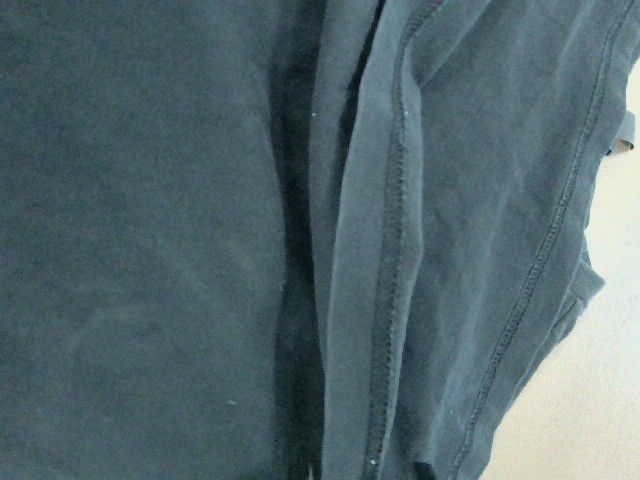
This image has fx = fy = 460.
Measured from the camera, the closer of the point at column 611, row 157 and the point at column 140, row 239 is the point at column 140, row 239.
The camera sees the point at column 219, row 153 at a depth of 15.4 cm.
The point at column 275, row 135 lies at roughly 16.4 cm from the camera.
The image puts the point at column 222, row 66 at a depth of 15.5 cm.
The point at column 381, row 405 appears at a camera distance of 16.1 cm.
